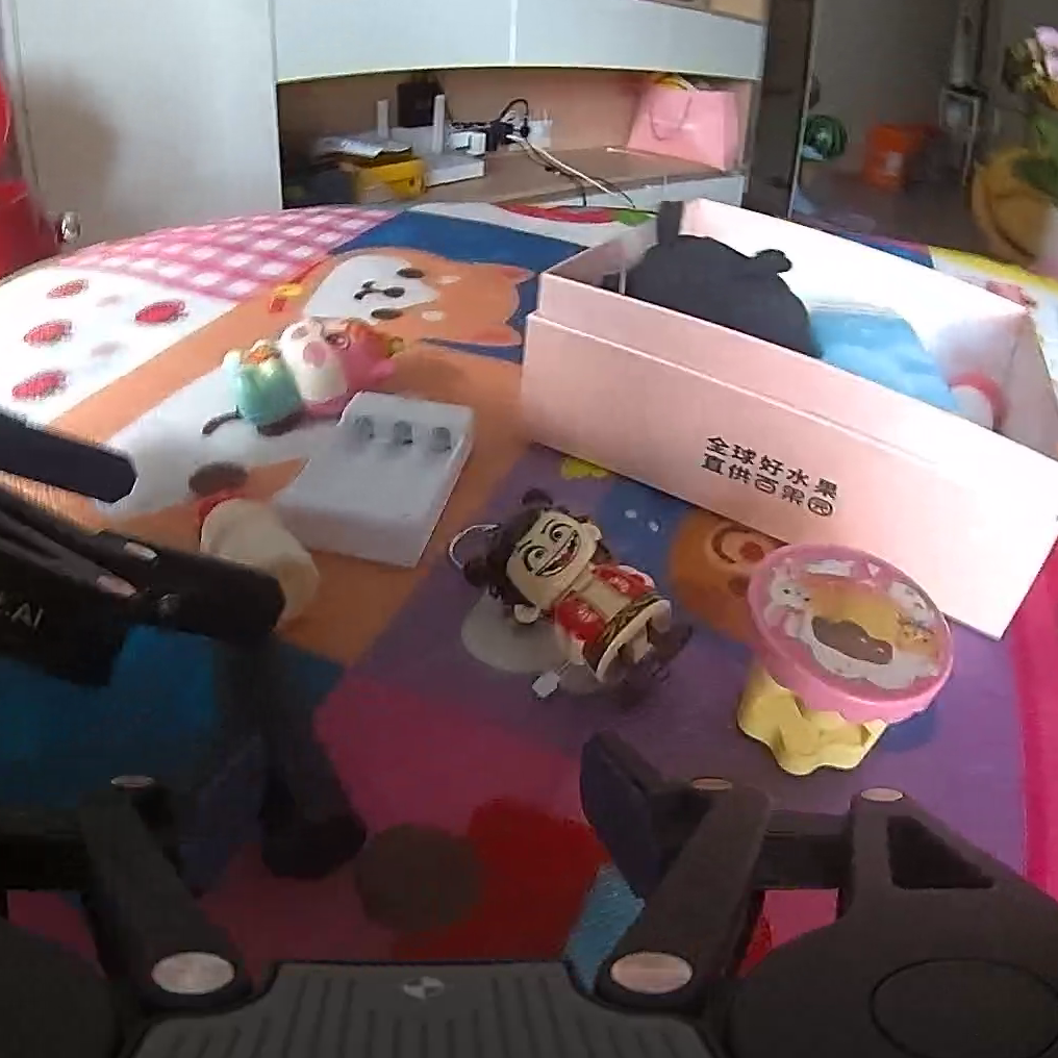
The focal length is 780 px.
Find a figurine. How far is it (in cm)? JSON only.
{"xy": [547, 561], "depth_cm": 20.2}
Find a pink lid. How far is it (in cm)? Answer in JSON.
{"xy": [854, 637], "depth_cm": 15.9}
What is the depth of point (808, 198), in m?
2.539
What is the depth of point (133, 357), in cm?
36.3
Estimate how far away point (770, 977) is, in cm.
5.3
